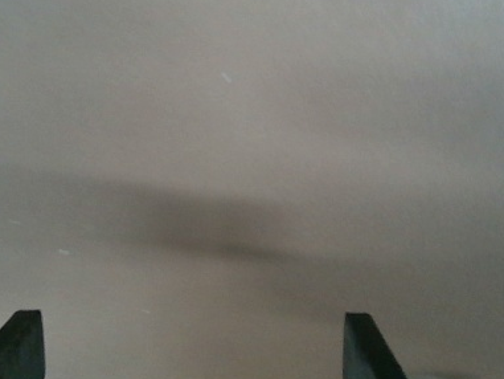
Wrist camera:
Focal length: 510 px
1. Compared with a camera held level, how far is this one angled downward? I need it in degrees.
69
